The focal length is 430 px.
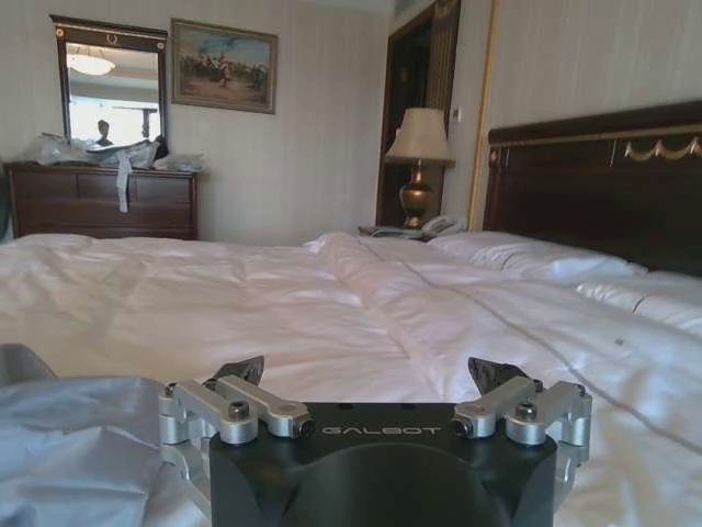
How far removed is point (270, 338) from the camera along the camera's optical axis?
0.79m

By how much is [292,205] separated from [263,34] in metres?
1.40

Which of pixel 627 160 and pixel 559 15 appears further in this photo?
pixel 559 15

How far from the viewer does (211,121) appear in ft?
11.42

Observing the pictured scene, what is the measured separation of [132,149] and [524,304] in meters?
2.94

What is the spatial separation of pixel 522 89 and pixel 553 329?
1.75 meters

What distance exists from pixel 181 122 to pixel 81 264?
2.49 meters

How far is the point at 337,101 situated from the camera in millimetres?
3740

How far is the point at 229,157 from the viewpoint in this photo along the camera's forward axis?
11.759ft

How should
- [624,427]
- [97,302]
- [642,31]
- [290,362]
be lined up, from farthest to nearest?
[642,31] → [97,302] → [290,362] → [624,427]

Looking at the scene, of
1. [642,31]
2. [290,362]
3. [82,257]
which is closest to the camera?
[290,362]

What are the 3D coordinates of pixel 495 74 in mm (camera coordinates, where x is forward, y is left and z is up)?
(2315, -808, 1041)

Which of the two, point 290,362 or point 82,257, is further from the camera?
point 82,257

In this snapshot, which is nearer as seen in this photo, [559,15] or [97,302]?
[97,302]

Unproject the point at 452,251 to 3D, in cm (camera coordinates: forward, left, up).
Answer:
(184.0, -45.5, 6.1)

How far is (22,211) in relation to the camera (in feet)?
9.21

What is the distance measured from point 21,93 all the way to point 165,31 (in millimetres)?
1117

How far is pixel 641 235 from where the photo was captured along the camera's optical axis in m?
1.48

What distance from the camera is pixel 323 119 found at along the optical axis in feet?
12.27

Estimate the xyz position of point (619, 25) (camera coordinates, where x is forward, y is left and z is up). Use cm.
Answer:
(158.9, -101.8, 89.6)

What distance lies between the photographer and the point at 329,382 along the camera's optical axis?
631 millimetres

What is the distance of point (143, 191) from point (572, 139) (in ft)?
8.71

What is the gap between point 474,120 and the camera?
2.50m
